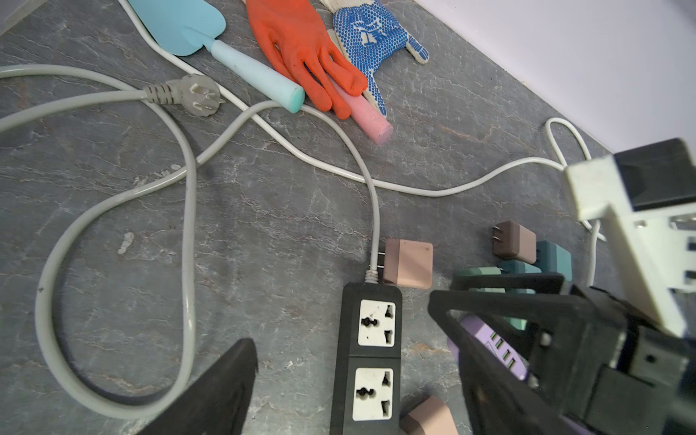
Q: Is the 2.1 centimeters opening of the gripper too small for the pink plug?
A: Yes
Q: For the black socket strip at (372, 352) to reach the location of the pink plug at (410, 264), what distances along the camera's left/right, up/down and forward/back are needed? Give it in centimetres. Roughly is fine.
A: 4 centimeters to the right, 6 centimeters up, 3 centimeters forward
